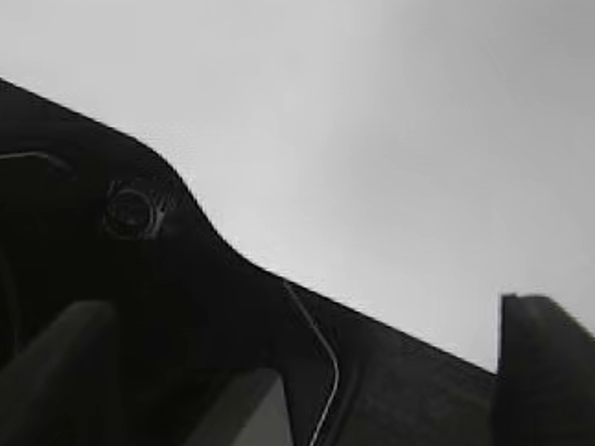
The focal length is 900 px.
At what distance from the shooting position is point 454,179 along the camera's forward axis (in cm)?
32.6

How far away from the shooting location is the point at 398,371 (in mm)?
1130

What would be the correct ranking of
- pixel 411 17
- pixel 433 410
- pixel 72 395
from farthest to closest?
1. pixel 433 410
2. pixel 411 17
3. pixel 72 395

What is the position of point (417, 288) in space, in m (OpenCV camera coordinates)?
(0.044, 0.024, 0.333)

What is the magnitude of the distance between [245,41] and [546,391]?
251 mm

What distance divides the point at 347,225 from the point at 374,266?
18mm

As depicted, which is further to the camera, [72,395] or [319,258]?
[319,258]

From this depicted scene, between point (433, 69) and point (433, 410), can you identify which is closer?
point (433, 69)

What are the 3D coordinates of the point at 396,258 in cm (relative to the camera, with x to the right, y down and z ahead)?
(3.7, 1.3, 33.3)

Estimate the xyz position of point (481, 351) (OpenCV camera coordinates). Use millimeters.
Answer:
(68, 47, 333)

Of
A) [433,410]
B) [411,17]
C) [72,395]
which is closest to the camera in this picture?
[72,395]

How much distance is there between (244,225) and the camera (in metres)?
0.340

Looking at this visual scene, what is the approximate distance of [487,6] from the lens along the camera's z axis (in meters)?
0.316

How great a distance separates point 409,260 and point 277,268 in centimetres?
5.0

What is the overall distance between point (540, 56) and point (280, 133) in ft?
0.319

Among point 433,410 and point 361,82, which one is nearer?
point 361,82

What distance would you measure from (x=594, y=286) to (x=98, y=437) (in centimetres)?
24.9

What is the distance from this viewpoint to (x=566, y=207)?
1.053 feet

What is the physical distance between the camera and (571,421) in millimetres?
92

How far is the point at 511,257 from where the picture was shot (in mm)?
327

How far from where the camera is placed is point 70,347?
103mm

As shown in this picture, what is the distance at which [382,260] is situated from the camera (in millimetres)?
334

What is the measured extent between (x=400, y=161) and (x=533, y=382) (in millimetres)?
229
